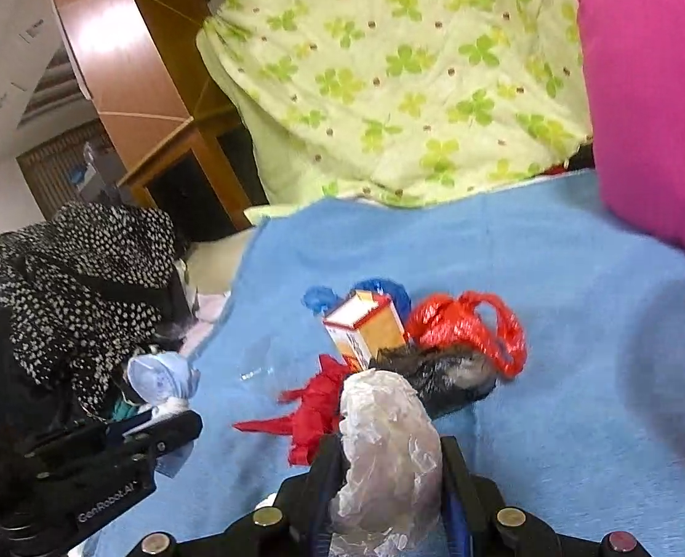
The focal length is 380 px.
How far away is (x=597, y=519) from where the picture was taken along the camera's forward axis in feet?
0.500

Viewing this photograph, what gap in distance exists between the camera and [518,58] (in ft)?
2.430

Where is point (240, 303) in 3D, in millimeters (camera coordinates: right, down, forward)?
(-204, 46, 738)

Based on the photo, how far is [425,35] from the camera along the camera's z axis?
83.2cm

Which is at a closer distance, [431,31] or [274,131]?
[431,31]

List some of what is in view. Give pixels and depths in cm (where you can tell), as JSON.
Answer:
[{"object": "red netted bag", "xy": [464, 324], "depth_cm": 28.9}, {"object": "crumpled clear plastic wad", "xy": [388, 453]}]

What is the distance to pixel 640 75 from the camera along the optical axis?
25.8 cm

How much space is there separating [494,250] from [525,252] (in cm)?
4.8

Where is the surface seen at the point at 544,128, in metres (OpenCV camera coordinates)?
(0.438, -0.362, 0.726)

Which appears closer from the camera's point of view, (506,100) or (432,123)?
(506,100)

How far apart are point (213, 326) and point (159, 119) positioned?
2.463ft

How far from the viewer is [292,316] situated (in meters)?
0.585

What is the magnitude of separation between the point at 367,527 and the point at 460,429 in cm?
19.3

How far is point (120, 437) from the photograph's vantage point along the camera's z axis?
186 millimetres

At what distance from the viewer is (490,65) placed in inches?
31.16

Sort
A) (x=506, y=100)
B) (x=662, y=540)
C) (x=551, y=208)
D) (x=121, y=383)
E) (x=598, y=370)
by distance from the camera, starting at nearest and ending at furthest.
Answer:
1. (x=662, y=540)
2. (x=598, y=370)
3. (x=551, y=208)
4. (x=121, y=383)
5. (x=506, y=100)

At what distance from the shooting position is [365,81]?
0.931 metres

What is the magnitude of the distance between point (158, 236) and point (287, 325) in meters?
0.621
